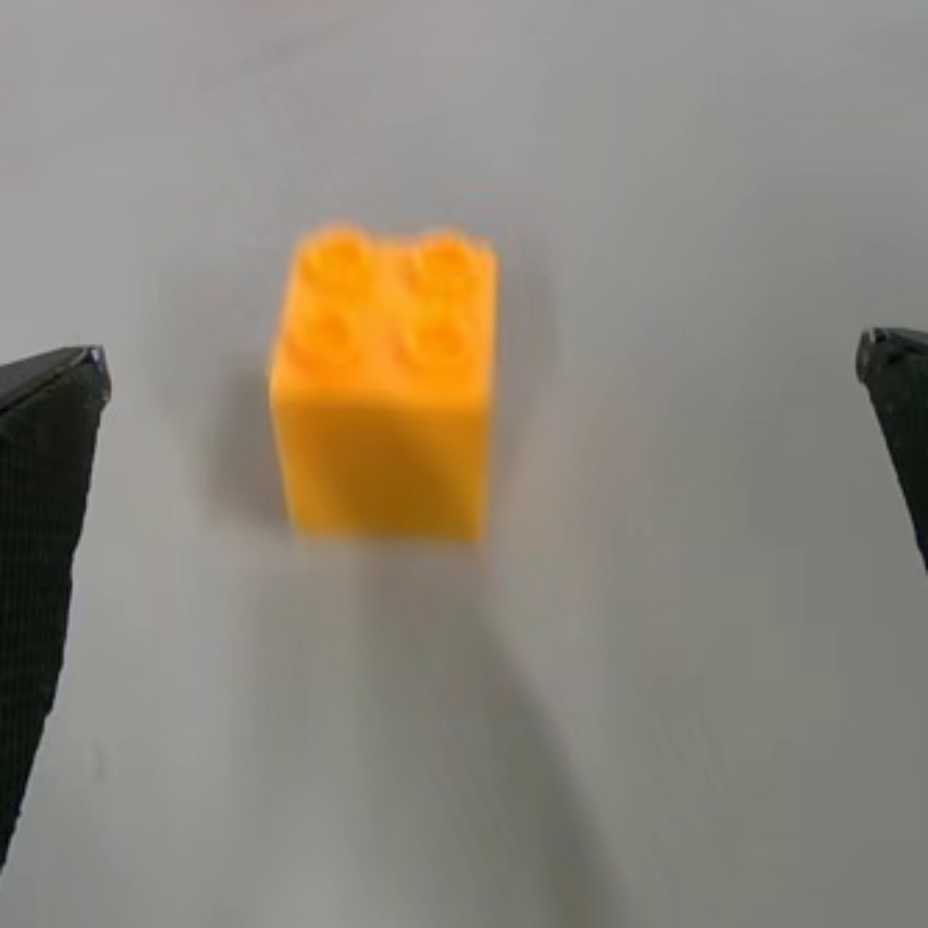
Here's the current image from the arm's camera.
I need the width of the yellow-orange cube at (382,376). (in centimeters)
Approximately 3.0cm.
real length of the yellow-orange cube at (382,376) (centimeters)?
Best guess, 4.6cm.
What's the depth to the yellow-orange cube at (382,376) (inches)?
Estimated at 5.9in.
